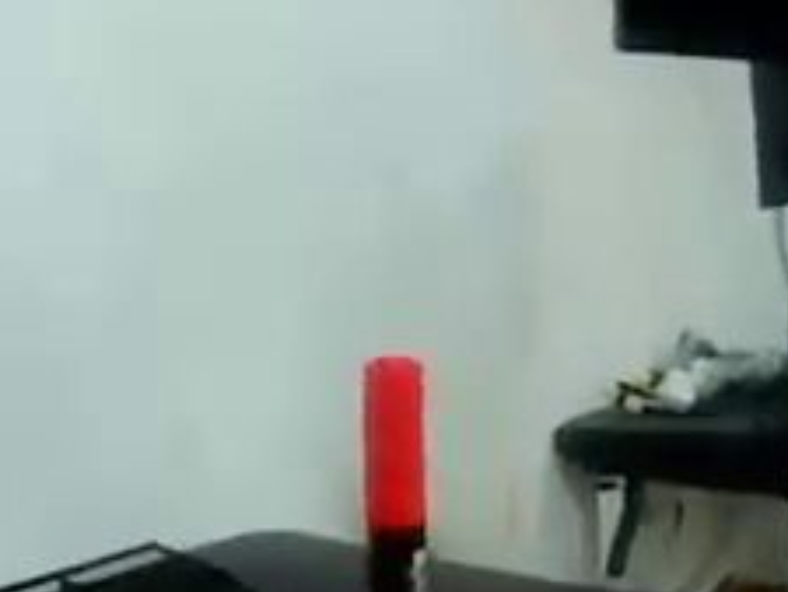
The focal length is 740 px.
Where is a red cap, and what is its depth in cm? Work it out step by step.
Location: (408, 478)
Endpoints: (395, 359), (395, 527)
Span in the image = 527 - 359 = 168 px
True span ~ 2.6 cm
Depth = focal length * true span / span in the image = 740 * 2.6 / 168 = 11.5 cm
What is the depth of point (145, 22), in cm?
72.7
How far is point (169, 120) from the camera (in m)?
0.76
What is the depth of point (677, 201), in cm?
177.2
